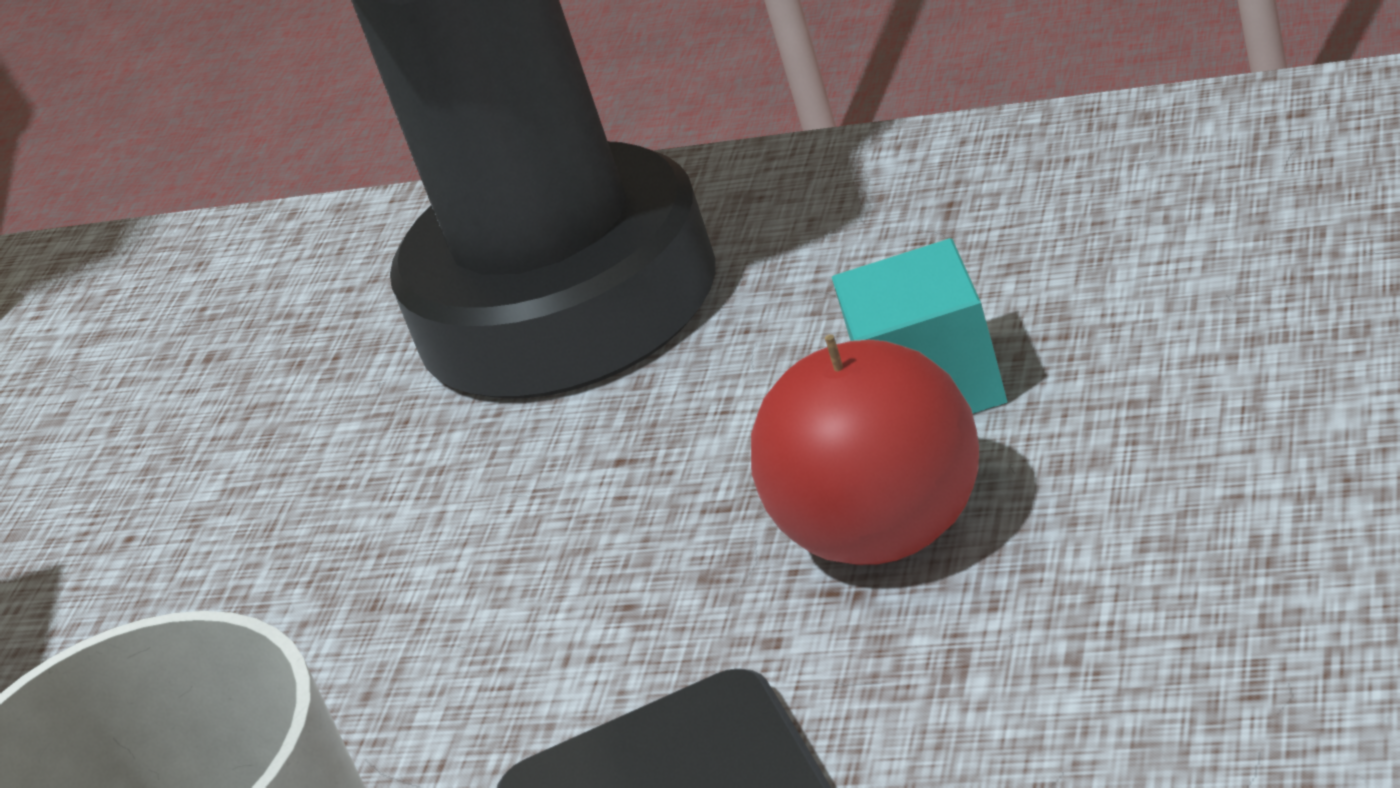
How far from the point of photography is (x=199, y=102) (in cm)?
275.1

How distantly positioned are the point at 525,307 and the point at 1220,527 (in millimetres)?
229

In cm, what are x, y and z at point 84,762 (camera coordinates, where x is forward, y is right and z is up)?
(62.6, -14.3, -8.5)

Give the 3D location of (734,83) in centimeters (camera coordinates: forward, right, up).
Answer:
(246.9, 3.2, 28.4)

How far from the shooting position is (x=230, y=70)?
2.793 m

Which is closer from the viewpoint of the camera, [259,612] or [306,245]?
[259,612]

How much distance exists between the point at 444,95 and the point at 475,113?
0.011 metres

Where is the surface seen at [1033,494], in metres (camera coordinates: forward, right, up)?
(0.730, 0.090, -0.027)

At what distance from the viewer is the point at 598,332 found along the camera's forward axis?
2.692 feet

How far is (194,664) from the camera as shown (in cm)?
62.1

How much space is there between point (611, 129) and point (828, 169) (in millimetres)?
1577

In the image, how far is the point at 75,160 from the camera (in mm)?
2722

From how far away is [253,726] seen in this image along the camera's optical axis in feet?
2.065

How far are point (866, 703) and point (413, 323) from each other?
9.06 inches

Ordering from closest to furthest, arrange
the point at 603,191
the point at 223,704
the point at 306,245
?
the point at 223,704 → the point at 603,191 → the point at 306,245

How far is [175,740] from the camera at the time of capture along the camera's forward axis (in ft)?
2.079

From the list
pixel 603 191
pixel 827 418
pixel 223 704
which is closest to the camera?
pixel 223 704

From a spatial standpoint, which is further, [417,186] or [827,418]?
[417,186]

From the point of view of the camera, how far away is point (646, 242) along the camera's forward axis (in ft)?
2.703

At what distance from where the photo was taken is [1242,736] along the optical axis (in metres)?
0.636

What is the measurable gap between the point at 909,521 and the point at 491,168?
19.0cm

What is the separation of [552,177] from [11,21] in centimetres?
239.2

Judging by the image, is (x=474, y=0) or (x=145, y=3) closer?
(x=474, y=0)
